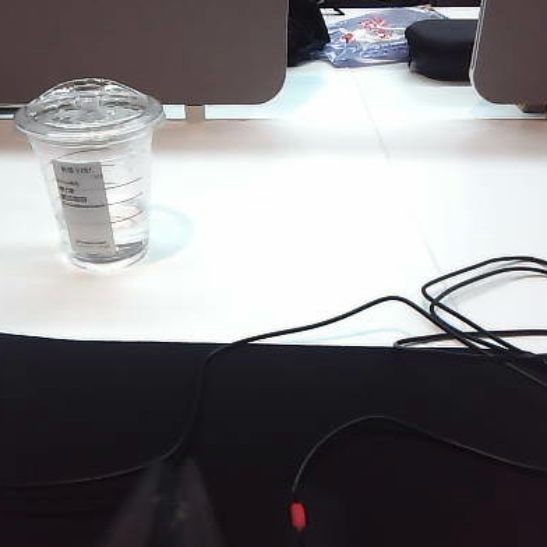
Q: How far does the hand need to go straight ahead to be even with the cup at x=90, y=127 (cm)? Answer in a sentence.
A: Projected onto the approach axis, the distance from the fingertips to the cup at x=90, y=127 comes to 31.3 cm.
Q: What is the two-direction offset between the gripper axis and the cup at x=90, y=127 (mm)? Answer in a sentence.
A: To center the cup at x=90, y=127 on the tool axis, the gripper moves 89 mm left and 66 mm down.
